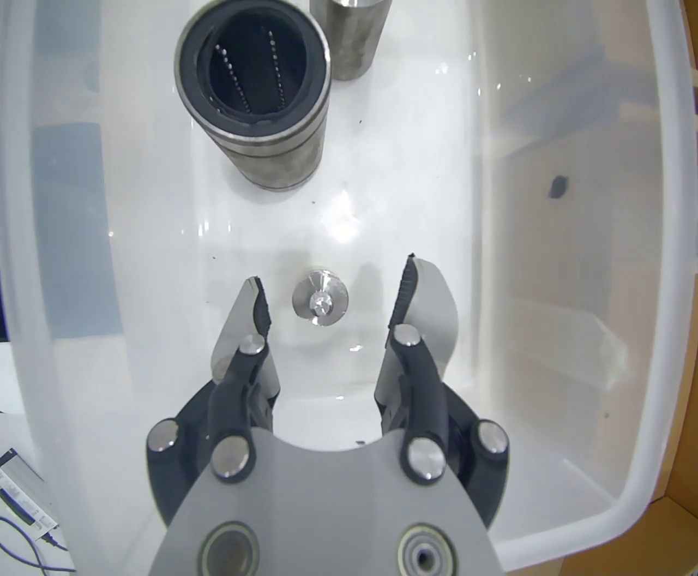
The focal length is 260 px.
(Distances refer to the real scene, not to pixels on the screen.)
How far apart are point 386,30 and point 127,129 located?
0.160m

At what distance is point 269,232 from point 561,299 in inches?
6.04

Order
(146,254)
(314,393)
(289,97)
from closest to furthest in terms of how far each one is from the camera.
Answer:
(289,97)
(146,254)
(314,393)

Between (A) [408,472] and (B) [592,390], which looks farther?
(B) [592,390]

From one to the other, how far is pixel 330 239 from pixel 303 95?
8.3 centimetres

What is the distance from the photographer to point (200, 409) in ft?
0.245

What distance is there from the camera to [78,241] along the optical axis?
14.2 centimetres

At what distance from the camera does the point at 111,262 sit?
14.5cm

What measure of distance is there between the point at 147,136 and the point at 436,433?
19.1cm

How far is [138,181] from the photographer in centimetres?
14.2

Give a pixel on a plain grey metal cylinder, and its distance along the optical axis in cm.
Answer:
(352, 36), 11.4 cm

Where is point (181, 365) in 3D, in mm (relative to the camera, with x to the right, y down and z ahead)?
(-97, 55, 157)

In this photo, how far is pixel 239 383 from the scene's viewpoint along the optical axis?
0.075m

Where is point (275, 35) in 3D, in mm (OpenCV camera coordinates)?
(-23, -85, 87)

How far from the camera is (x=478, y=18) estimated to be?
0.147 meters

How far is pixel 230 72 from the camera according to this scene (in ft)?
0.320

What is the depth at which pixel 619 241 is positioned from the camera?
8.6cm

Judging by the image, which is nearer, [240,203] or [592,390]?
[592,390]
